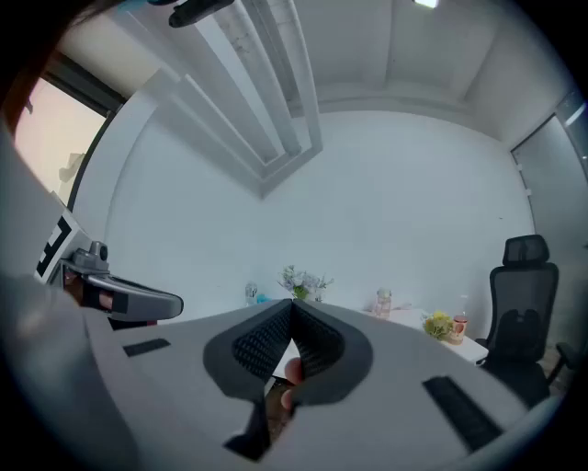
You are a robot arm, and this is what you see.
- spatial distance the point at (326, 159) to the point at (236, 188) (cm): 74
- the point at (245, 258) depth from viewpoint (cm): 92
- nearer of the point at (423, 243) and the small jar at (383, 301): small jar at (383, 301)
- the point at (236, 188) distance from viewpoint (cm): 85
